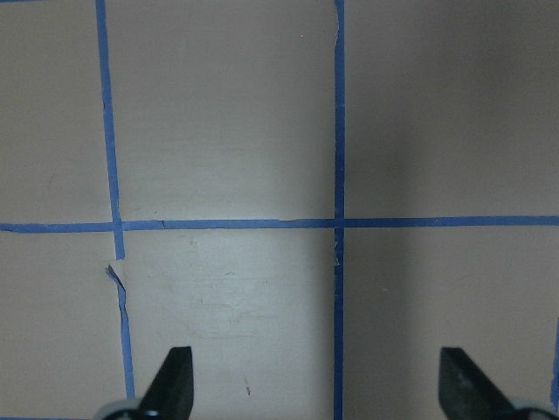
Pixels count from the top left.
- Which is the closer of the two, the spot at (182, 369) or the spot at (337, 164)? Reply in plain English.
- In this photo, of the spot at (182, 369) and the spot at (337, 164), the one closer to the camera is the spot at (182, 369).
- At what distance from the camera does the spot at (192, 240) appear? Reply in plain English.
- Measured from the camera, the spot at (192, 240) is 17.5 inches away.
- What distance separates the spot at (17, 290) from the camera? Reply in plain English.
- Along the camera's viewing axis, the spot at (17, 290) is 18.2 inches out.
- Using depth, how far is the spot at (337, 164) from the spot at (182, 369)? Reply in plain English.
- The vector from the spot at (337, 164) to the spot at (182, 369) has a length of 12.7 inches.
- If you stretched a string from the spot at (17, 290) straight to the spot at (4, 100), how long would it be? Reply in plain English.
- The Euclidean distance from the spot at (17, 290) to the spot at (4, 100) measures 8.3 inches.
